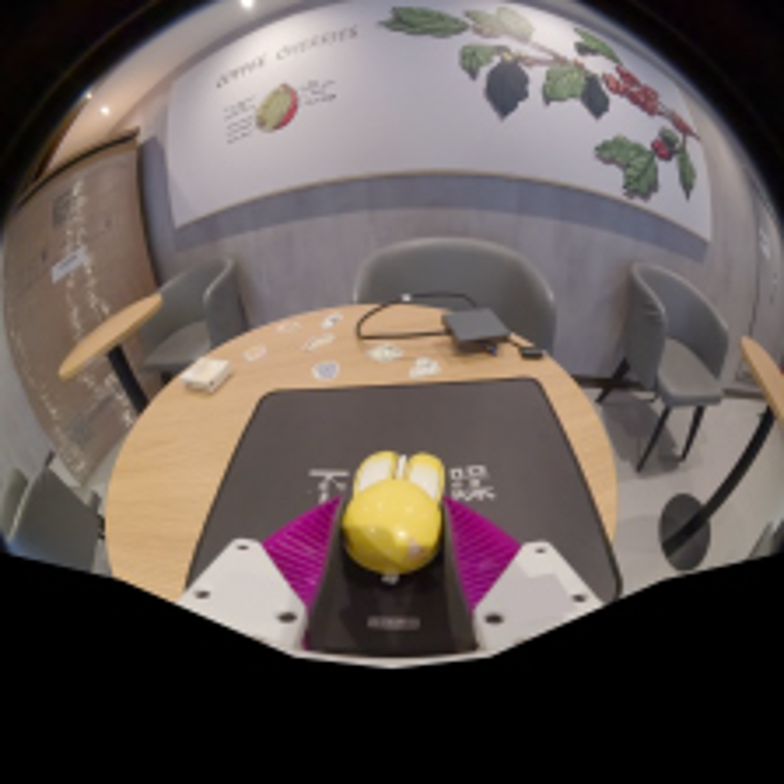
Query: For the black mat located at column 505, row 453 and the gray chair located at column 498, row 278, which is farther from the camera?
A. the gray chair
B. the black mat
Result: A
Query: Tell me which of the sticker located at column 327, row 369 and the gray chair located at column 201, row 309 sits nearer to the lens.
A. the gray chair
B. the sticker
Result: B
